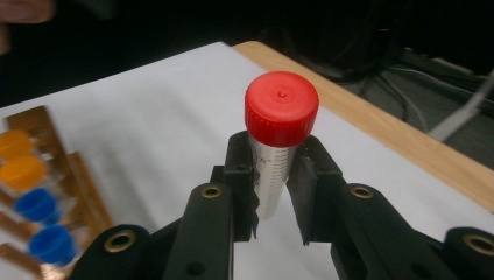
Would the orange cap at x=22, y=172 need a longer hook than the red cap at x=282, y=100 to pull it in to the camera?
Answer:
yes
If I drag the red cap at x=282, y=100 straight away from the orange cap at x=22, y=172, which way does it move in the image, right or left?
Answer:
right
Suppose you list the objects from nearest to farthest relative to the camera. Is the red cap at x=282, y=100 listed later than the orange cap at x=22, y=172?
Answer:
no
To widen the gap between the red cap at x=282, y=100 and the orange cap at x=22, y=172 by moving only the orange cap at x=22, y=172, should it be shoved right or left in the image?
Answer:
left
